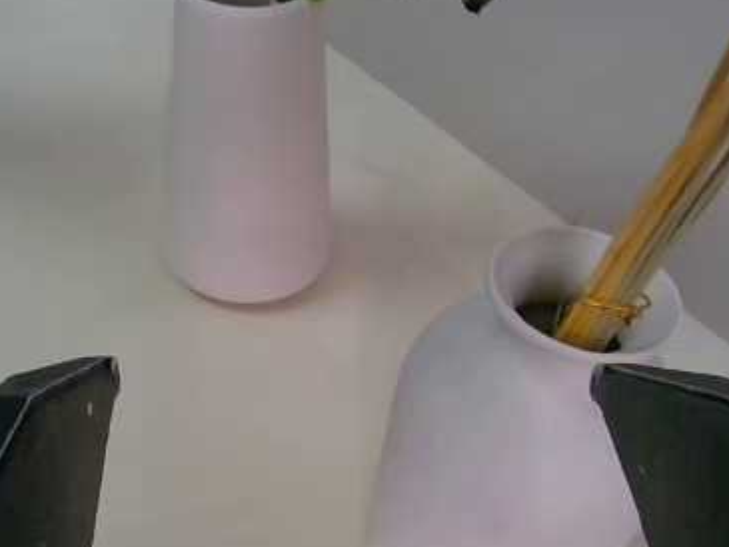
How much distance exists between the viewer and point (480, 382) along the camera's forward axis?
19.7cm

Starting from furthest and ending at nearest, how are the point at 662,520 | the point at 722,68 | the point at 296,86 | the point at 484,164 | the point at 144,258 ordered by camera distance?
the point at 484,164 > the point at 144,258 > the point at 296,86 > the point at 722,68 > the point at 662,520

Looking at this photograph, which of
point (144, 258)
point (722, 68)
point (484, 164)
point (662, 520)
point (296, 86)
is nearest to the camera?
point (662, 520)

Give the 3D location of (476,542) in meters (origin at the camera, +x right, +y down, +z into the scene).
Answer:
(0.029, 0.071, 0.208)

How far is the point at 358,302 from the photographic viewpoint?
38.4 centimetres

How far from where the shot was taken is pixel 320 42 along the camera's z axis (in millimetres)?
316

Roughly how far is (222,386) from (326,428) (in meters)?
0.049

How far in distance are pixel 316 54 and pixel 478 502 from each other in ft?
0.623

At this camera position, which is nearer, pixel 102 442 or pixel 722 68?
pixel 102 442

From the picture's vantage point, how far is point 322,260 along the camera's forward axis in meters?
0.380

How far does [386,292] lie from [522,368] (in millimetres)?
204

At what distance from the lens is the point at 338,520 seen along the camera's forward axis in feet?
0.960

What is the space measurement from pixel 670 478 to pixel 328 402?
25.4cm

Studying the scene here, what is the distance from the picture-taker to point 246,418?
324 mm

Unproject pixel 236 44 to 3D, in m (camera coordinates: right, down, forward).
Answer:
(-0.046, -0.083, 0.285)

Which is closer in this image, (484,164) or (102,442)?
(102,442)

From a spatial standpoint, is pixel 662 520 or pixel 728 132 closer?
pixel 662 520

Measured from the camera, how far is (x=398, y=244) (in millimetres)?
421

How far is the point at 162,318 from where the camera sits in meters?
0.359

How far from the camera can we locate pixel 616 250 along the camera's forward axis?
170 mm

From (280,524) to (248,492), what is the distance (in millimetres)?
19

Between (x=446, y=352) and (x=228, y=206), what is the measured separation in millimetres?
145

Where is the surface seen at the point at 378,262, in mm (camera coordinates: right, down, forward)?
(6, -5, 407)
